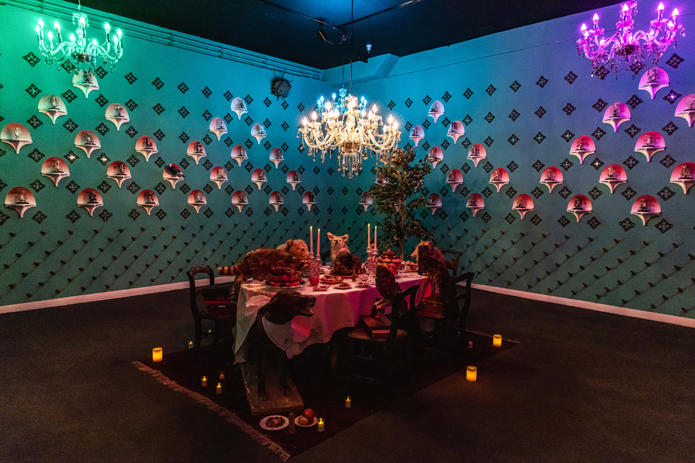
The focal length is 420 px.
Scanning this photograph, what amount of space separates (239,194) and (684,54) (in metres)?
6.66

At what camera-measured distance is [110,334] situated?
457 cm

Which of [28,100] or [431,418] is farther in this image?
[28,100]

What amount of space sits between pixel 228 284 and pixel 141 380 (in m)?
1.10

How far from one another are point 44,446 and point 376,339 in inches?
86.9

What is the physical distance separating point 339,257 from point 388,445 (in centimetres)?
187

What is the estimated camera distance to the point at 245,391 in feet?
10.6

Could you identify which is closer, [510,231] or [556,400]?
[556,400]

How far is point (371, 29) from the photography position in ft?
21.1

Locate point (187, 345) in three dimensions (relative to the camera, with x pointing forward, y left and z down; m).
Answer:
(4.29, 1.65, 1.18)

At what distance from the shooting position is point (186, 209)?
22.6ft

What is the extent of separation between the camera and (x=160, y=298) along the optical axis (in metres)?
6.16

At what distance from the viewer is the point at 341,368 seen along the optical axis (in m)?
3.69

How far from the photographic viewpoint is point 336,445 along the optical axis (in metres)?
2.54

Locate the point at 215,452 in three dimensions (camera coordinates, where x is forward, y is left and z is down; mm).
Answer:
(2467, 782, 1312)

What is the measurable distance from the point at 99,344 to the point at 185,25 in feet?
15.6

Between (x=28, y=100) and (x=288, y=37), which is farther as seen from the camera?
(x=288, y=37)

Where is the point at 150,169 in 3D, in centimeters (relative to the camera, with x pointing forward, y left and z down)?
(647, 306, -97)

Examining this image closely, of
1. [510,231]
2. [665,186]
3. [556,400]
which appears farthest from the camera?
[510,231]

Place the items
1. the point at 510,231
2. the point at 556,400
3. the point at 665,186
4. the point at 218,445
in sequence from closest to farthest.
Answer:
the point at 218,445 → the point at 556,400 → the point at 665,186 → the point at 510,231

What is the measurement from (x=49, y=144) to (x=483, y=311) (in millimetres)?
6239

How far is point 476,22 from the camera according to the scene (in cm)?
613

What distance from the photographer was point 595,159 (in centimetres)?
576
